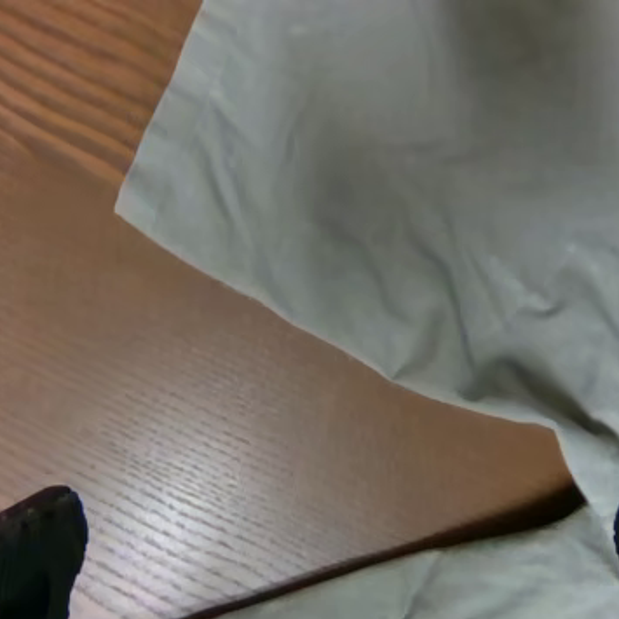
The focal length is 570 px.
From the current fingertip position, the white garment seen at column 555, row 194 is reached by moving 9.8 centimeters right, 0.4 centimeters up and 20.0 centimeters forward.
